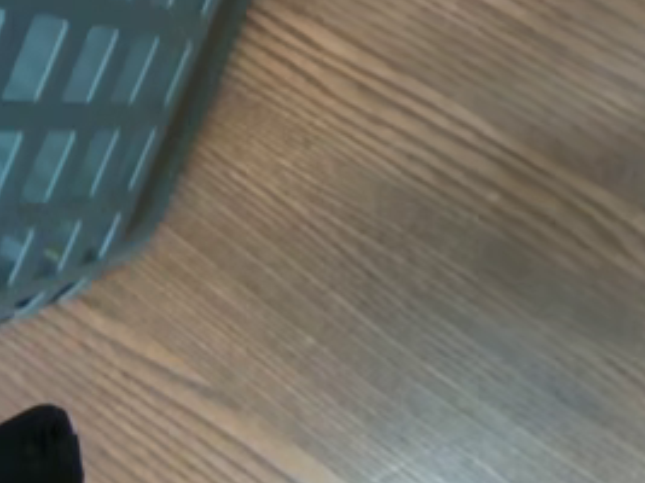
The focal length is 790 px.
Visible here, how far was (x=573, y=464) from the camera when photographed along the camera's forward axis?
298 mm

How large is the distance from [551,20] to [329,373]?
172mm

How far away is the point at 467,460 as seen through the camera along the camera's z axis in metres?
0.319

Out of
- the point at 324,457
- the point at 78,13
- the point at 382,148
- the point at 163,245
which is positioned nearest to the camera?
the point at 78,13

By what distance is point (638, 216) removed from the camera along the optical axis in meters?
0.277

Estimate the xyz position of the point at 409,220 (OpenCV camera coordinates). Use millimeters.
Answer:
(36, -8, 320)

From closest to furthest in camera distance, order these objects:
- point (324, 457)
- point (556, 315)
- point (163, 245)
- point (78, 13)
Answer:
point (78, 13) < point (556, 315) < point (324, 457) < point (163, 245)

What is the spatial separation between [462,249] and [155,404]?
0.165m

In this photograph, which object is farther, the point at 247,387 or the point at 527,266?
the point at 247,387

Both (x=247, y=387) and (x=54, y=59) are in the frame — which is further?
(x=247, y=387)

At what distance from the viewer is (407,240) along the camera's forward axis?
32.1cm

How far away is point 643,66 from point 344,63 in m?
0.122

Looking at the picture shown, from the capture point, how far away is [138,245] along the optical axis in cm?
37.1

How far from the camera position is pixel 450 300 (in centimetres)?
31.5

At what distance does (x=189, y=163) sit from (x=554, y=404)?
189 mm

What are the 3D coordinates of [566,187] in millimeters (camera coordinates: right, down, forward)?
(93, -20, 289)

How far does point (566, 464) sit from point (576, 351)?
1.77 inches

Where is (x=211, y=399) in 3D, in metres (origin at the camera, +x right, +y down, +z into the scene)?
(-0.047, 0.069, 0.372)

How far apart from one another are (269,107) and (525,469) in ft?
0.601

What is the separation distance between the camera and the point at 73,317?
40.2 cm

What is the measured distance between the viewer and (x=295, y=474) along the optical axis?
0.355 metres

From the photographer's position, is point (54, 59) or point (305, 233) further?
point (305, 233)

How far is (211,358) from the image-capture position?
1.213ft
